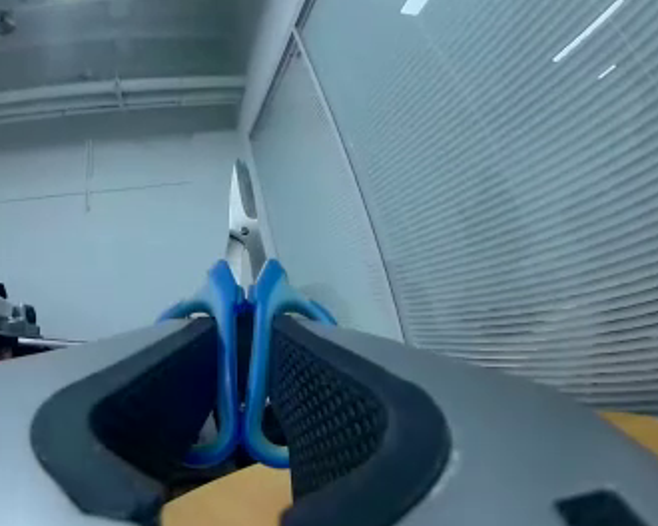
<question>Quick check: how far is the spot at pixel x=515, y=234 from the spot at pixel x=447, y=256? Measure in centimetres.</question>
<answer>22.7</answer>
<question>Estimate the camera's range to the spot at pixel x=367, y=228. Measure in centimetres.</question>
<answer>116.3</answer>
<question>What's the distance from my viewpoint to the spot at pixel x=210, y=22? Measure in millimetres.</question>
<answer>1787</answer>
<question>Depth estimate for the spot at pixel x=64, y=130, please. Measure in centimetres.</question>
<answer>168.3</answer>
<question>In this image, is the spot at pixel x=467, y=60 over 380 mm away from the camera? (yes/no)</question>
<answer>yes</answer>
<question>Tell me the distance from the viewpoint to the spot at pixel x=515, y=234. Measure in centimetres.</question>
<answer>70.7</answer>
